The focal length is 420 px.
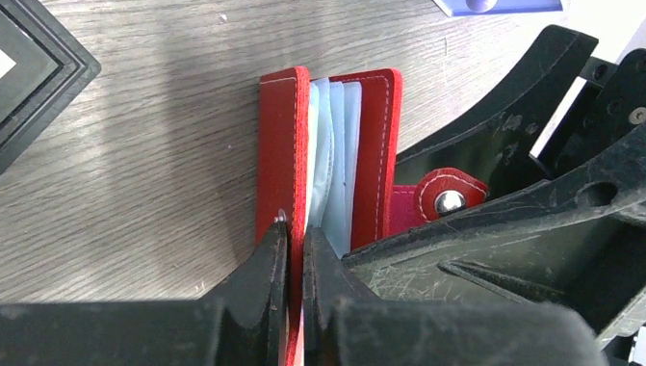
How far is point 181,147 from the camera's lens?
0.532 ft

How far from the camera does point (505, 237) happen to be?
0.123m

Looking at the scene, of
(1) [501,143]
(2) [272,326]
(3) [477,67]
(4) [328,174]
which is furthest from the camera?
(3) [477,67]

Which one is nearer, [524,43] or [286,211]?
[286,211]

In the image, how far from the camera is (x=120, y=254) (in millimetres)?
150

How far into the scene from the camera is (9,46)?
0.317 ft

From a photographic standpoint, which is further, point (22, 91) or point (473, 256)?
point (473, 256)

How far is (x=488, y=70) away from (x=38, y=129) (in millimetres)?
381

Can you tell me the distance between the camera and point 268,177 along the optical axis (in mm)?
147

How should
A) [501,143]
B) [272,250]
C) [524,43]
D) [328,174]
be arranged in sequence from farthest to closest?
[524,43], [501,143], [328,174], [272,250]

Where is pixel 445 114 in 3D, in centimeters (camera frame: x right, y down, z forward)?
(9.8, -5.5, 34.0)

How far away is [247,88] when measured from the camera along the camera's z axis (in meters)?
0.182

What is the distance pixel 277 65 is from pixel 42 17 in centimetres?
10.6

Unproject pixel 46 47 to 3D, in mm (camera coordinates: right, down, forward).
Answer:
(-71, -35, 102)

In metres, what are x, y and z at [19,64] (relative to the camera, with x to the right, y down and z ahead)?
(-0.076, -0.030, 0.099)

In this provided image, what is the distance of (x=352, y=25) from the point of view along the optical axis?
9.05 inches

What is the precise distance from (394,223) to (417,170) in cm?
2.7

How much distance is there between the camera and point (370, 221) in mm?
151

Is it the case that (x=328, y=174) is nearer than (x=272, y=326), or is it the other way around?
(x=272, y=326)

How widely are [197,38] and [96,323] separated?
14.7 centimetres

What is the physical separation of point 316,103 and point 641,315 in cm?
11.7

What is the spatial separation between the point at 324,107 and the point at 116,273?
9.8cm

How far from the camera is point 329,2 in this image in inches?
8.37
